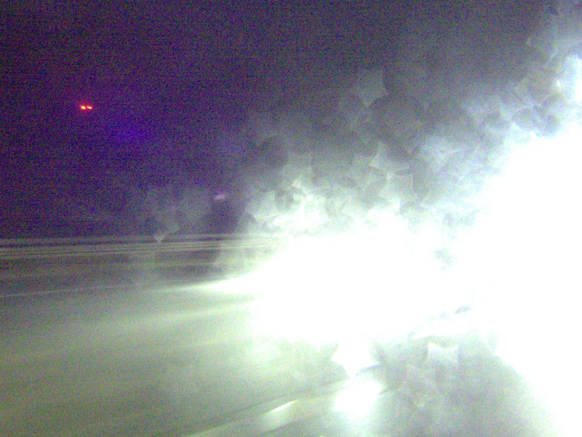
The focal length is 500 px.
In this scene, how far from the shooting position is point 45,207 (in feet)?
56.7

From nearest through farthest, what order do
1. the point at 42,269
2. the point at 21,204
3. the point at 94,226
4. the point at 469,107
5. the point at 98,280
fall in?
1. the point at 98,280
2. the point at 42,269
3. the point at 21,204
4. the point at 94,226
5. the point at 469,107

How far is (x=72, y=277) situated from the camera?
11567 mm

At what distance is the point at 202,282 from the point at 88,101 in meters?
14.9

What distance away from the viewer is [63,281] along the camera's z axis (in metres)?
10.8

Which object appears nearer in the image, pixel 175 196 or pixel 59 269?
pixel 59 269

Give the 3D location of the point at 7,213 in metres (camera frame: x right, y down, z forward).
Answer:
(-10.35, -0.15, 17.42)

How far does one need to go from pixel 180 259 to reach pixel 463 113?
32511 millimetres

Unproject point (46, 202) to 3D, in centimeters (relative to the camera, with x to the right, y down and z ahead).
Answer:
(-943, -59, 1847)

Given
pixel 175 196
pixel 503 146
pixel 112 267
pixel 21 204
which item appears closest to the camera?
pixel 112 267

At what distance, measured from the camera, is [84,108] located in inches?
806

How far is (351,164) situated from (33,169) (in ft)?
61.8

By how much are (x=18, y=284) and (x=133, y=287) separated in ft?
8.52

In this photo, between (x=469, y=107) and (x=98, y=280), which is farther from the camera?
(x=469, y=107)

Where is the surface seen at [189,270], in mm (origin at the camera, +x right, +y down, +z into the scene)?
(-2810, 1361, 13484)

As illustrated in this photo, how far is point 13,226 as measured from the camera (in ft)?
54.6

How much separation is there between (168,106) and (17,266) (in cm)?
1130

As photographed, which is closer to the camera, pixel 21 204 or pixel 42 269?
pixel 42 269

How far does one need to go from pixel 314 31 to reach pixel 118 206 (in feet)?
79.5

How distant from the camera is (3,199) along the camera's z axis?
17.6 metres

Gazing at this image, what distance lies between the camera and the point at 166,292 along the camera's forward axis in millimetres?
9478

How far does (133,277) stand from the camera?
1171 centimetres

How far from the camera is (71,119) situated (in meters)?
21.8
